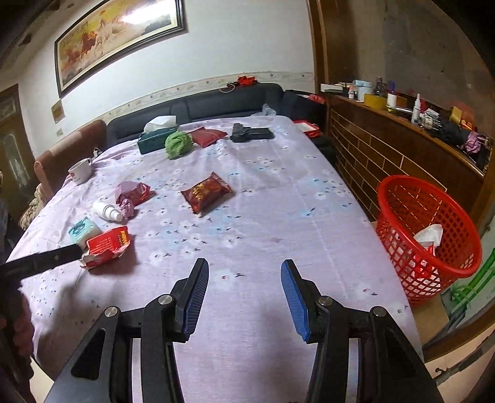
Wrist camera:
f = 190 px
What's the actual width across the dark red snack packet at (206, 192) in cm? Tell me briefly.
Close to 3.8 centimetres.
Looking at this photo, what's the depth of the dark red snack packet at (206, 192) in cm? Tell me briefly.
Close to 27.0 centimetres.
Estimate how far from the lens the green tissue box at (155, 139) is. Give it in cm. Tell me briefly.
52.3 centimetres or so.
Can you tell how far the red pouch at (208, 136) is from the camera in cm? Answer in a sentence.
I'd say 51.6 centimetres.
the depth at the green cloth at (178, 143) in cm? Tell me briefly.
44.4 centimetres from the camera.
